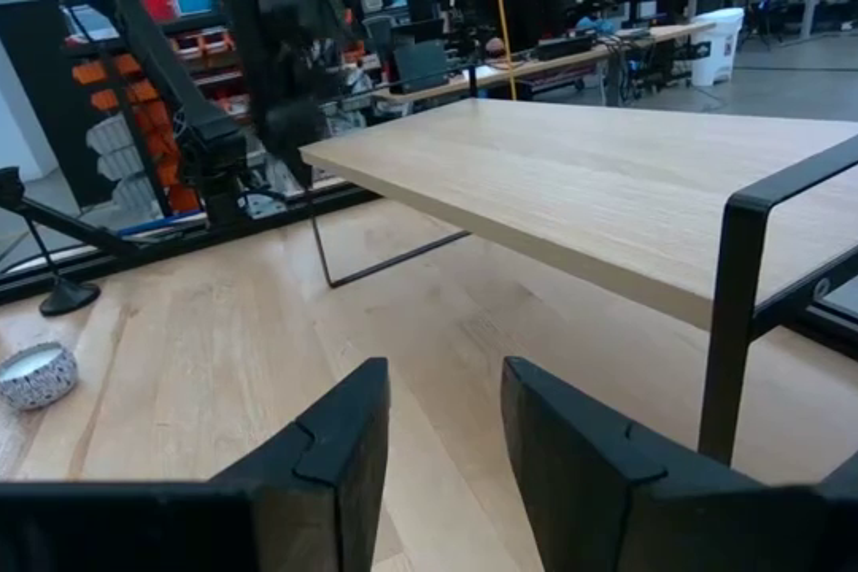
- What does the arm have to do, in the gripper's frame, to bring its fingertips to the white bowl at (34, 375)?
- 30.8 cm to the left / 15.9 cm down / 27.5 cm forward
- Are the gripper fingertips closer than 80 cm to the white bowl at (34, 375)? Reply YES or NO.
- YES
